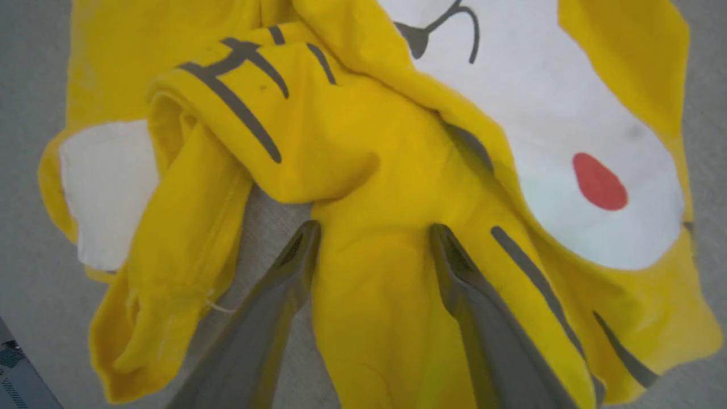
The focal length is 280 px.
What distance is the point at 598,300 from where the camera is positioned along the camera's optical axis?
0.315 ft

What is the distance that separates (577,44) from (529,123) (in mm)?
42

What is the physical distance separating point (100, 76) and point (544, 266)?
19.7cm

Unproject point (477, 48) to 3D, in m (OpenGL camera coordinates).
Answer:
(0.046, 0.062, -0.111)

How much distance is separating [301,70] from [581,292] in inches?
5.02

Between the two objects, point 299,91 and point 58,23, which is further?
point 58,23

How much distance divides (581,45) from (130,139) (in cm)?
18.7

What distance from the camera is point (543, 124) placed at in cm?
10.8

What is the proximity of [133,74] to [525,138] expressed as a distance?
0.163m

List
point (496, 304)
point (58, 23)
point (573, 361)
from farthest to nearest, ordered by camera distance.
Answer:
point (58, 23), point (573, 361), point (496, 304)

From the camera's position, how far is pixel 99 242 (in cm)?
10.4

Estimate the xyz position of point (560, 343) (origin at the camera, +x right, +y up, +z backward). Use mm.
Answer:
(66, -47, -92)

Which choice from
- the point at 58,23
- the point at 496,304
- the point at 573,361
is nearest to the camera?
the point at 496,304

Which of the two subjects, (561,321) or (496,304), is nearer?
(496,304)

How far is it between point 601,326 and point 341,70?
132 millimetres

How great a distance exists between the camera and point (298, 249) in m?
0.087

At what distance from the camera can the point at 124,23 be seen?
0.117 meters

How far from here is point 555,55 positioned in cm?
11.2

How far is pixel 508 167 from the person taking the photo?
98 millimetres

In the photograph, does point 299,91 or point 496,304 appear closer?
point 496,304

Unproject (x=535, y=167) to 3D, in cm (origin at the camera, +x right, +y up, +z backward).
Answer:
(6.3, 1.3, -10.2)

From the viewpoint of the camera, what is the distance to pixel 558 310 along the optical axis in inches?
3.78

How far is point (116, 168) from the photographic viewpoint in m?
0.107
